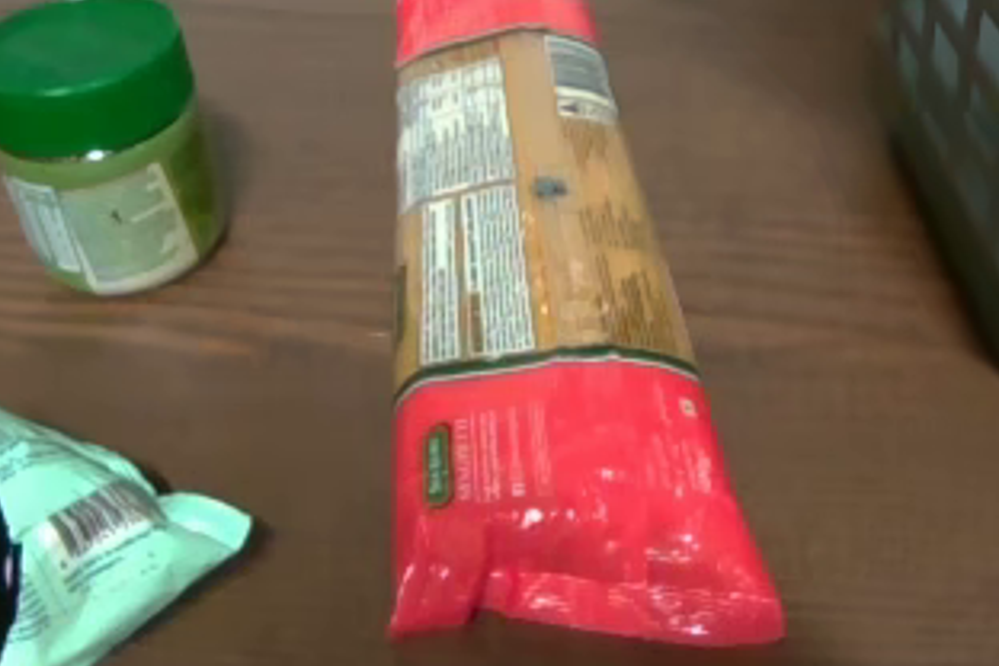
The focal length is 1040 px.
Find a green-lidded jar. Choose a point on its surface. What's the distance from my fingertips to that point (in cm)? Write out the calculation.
Where the fingertips would meet: at (503, 546), depth ≈ 9.5 cm
Green-lidded jar: at (75, 68), depth ≈ 31.6 cm
Ahead = object depth - fingertip depth = 31.6 - 9.5 = 22.1 cm
Right of the fingertips ≈ -13.3 cm
Down from the fingertips ≈ -6.7 cm
Total distance = sqrt(ahead^2 + right^2 + down^2) = sqrt(22.1^2 + (-13.3)^2 + (-6.7)^2) = 26.6 cm
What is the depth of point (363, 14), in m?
0.52
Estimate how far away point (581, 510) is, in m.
0.25
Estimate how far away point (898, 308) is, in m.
0.34
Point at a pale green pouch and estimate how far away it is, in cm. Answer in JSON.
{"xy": [116, 542], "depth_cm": 24.0}
